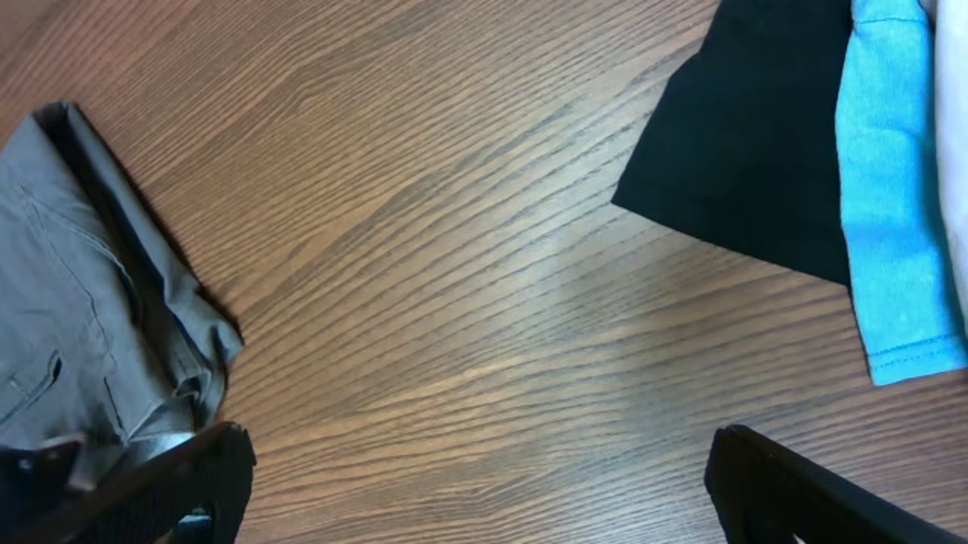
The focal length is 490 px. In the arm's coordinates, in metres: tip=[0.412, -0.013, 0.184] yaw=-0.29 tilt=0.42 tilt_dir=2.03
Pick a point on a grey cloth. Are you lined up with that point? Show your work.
Grey cloth: at (118, 346)
Going straight down, the gripper lands at: (580, 290)
Gap right in the picture ≈ -0.345 m
Gap up in the picture ≈ -0.061 m
Picture right, in the arm's axes = (cos(yaw), sin(yaw)) = (cos(-0.29), sin(-0.29)) = (0.958, -0.286)
Picture up, in the arm's axes = (-sin(yaw), cos(yaw)) = (0.286, 0.958)
Move = gap right · picture right + gap up · picture up = -0.345 · (0.958, -0.286) + (-0.061) · (0.286, 0.958) = (-0.348, 0.040) m
New position = tip + move = (0.412, -0.013) + (-0.348, 0.040) = (0.064, 0.027) m
Distance to move = √((-0.348)² + 0.040²) = 0.350 m
Lined up (within 0.02 m)? 0.350 ≥ 0.02, so no
